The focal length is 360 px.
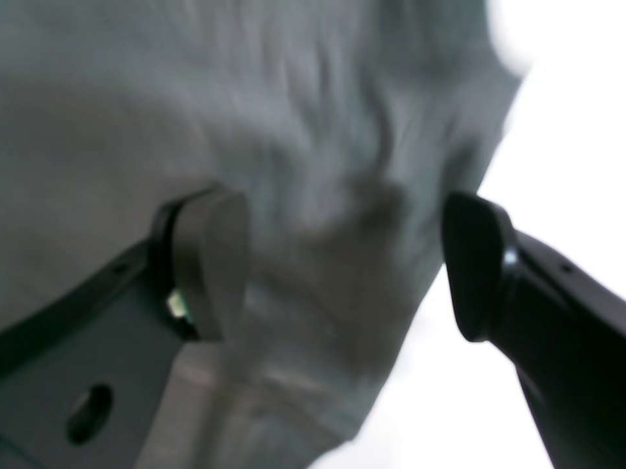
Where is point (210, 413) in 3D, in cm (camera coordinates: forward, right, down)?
(18.4, -5.1, 9.0)

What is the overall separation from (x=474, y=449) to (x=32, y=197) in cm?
25.3

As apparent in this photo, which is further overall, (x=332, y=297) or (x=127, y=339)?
(x=332, y=297)

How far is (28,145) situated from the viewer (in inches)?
6.63

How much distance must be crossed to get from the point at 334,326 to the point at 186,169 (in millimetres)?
102

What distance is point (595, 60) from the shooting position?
14.5cm

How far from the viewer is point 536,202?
15.5 centimetres

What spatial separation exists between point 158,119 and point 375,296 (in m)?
0.13

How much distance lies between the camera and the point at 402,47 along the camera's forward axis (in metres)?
0.13

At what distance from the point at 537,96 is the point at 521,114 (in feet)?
0.04

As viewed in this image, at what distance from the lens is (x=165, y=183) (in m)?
0.17

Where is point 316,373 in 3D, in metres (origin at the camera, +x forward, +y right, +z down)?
(0.181, 0.002, 0.071)

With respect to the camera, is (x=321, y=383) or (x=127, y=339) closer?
(x=127, y=339)

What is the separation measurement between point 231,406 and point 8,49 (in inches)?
7.36

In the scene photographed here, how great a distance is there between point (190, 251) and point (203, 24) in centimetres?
12.0

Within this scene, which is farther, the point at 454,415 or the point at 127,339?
the point at 454,415

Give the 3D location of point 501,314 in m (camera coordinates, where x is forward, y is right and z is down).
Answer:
(0.079, 0.044, 0.019)

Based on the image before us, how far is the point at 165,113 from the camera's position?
0.17 meters

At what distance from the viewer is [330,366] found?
0.590ft

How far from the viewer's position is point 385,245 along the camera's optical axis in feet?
0.54

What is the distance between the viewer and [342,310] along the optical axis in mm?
174
